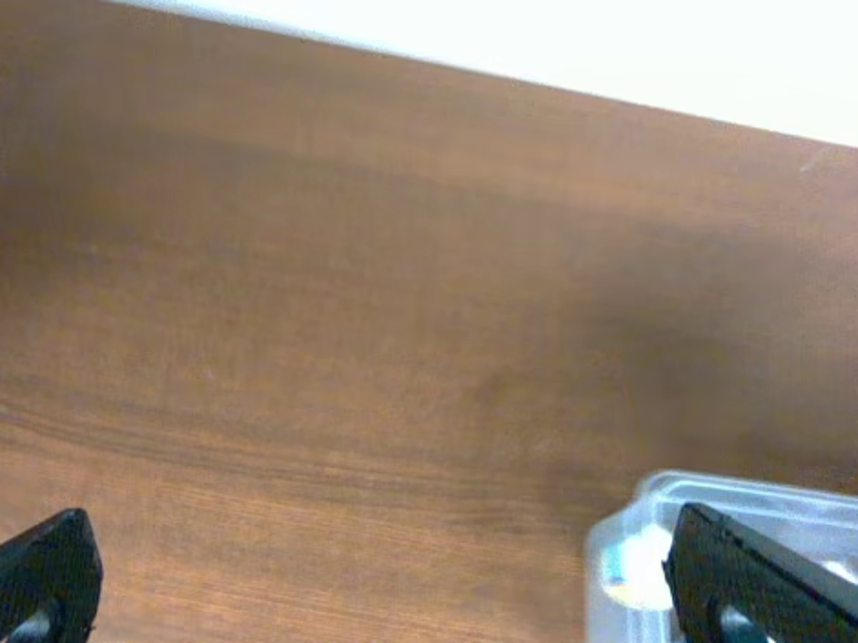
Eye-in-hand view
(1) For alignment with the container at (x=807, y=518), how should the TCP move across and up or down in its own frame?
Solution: right 9.1in / down 6.4in
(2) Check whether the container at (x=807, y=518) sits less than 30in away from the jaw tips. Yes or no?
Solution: yes
